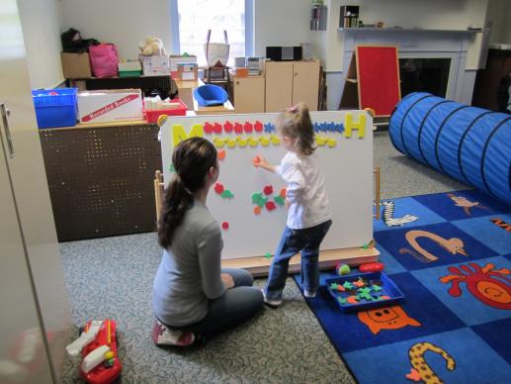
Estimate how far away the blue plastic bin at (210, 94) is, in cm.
342.0
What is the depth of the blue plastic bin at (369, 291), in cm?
210.9
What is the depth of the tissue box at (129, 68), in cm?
482.0
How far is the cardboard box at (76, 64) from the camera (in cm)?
465.2
